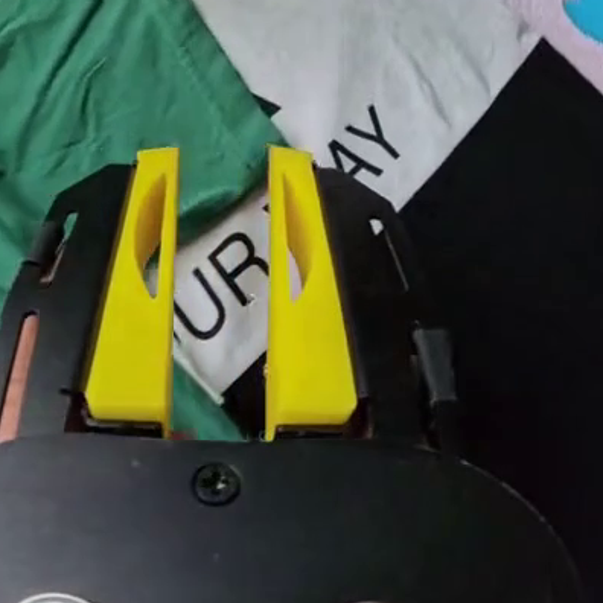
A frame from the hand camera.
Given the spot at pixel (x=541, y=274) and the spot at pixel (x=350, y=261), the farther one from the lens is the spot at pixel (x=541, y=274).
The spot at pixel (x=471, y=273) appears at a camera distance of 19 cm.
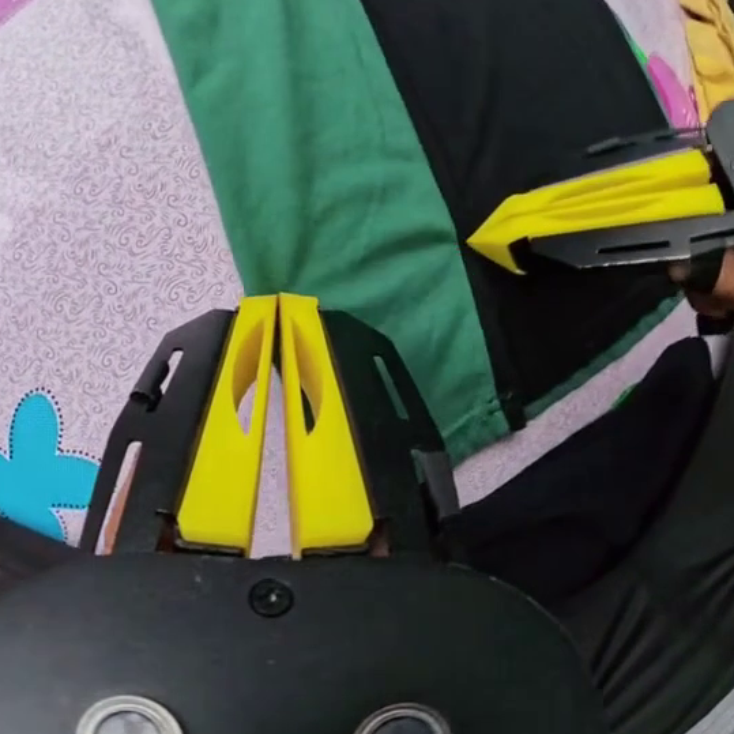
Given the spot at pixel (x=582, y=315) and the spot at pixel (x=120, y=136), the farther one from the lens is the spot at pixel (x=582, y=315).
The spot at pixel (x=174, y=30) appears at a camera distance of 12 cm.
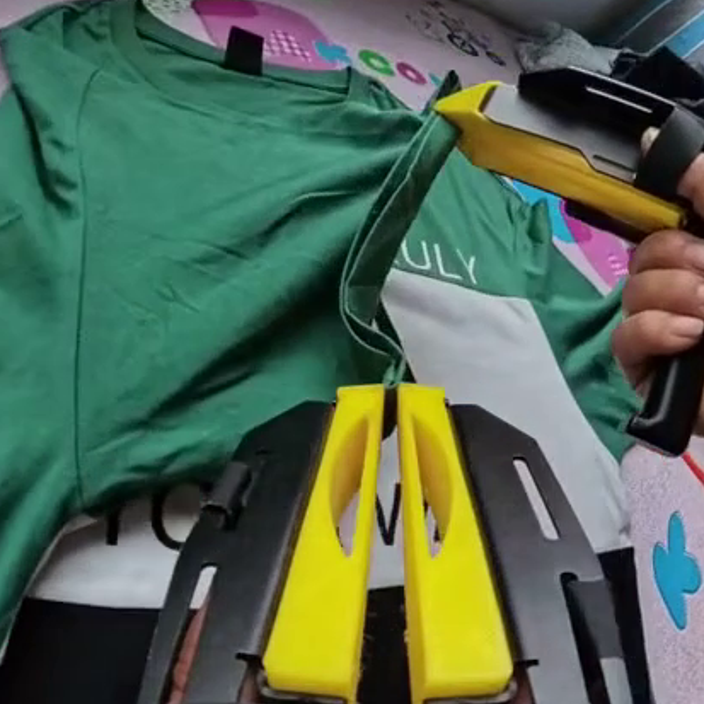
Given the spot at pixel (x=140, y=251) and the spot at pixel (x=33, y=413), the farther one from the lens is the spot at pixel (x=140, y=251).
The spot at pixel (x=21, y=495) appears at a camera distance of 12 cm.
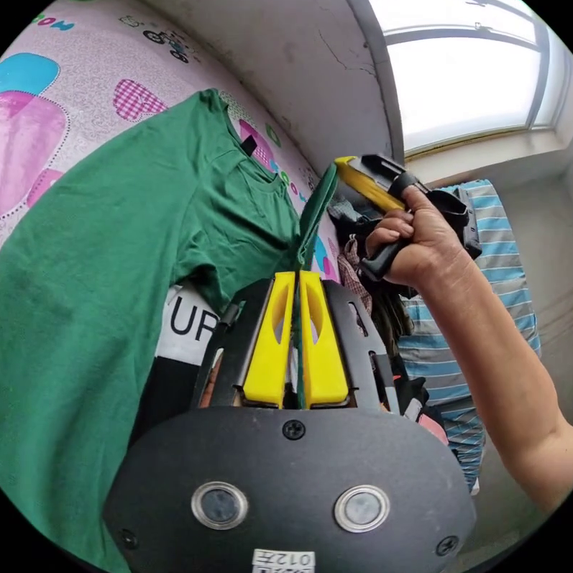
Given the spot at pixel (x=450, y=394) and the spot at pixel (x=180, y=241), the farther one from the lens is the spot at pixel (x=450, y=394).
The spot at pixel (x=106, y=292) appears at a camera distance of 9 cm.
